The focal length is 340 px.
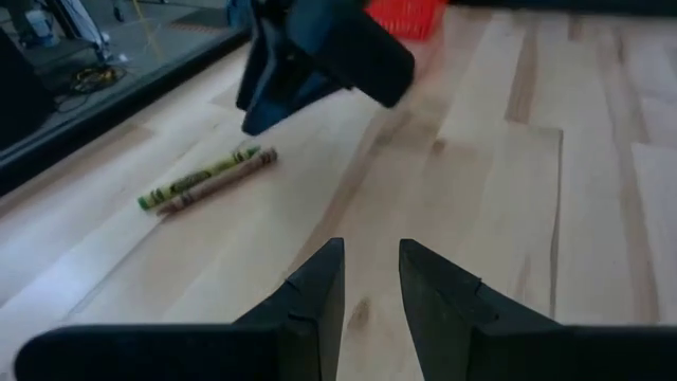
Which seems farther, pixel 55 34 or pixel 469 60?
pixel 55 34

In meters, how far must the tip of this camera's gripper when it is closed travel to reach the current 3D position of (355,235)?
0.093

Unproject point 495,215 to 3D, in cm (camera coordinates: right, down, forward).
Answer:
(9.3, 1.3, 20.6)

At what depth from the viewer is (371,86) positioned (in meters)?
0.158

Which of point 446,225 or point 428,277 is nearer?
point 428,277

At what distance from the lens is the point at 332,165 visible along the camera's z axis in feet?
0.816

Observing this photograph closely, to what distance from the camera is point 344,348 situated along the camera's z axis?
15.6 cm

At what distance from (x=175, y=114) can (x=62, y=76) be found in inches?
106.52

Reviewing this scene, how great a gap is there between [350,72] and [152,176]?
0.183 meters

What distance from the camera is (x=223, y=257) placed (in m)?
0.197

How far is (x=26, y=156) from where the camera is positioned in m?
0.258

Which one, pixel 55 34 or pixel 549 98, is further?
pixel 55 34

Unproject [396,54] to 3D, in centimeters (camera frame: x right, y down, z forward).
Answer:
(2.5, -6.2, 15.4)

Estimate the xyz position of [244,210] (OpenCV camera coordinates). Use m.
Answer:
(-0.063, 0.011, 0.223)

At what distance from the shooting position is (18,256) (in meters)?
0.207

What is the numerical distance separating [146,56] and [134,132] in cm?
272.4

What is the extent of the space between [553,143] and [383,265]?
0.166 metres

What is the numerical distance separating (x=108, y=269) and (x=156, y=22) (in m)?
3.593

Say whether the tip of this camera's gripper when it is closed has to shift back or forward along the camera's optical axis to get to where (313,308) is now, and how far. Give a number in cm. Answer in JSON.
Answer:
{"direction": "back", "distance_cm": 4.6}

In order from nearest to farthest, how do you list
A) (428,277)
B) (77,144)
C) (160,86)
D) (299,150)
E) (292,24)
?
1. (428,277)
2. (292,24)
3. (299,150)
4. (77,144)
5. (160,86)

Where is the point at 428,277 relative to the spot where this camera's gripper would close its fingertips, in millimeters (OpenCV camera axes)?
(10, 0, -31)

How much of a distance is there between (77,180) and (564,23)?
52.7 centimetres

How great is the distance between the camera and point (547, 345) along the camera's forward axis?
41mm

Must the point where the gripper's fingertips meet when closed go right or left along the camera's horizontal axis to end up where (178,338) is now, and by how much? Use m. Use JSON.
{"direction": "left", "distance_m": 0.027}

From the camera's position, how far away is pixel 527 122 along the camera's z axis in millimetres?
271

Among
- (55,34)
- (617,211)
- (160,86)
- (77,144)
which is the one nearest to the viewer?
(617,211)

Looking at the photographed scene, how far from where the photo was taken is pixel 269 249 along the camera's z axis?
0.652ft
